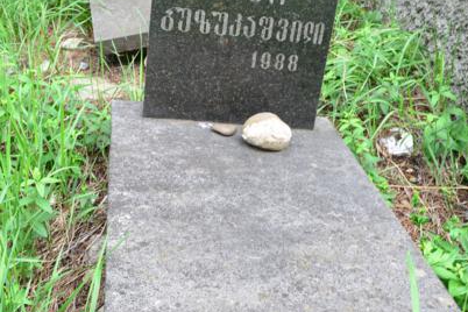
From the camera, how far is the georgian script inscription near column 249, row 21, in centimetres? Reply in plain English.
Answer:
The distance from the camera to the georgian script inscription near column 249, row 21 is 233.4 centimetres.
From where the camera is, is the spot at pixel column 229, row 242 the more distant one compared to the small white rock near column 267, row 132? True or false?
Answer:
false
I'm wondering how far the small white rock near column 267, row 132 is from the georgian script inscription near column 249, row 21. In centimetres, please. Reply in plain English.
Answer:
The 3D distance between the georgian script inscription near column 249, row 21 and the small white rock near column 267, row 132 comes to 25.9 centimetres.
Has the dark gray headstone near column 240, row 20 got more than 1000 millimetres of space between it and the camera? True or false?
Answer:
true
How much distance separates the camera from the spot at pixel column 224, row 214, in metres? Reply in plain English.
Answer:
From the lens, the spot at pixel column 224, row 214 is about 2.063 metres away.
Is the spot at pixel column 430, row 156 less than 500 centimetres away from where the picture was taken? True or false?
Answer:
true
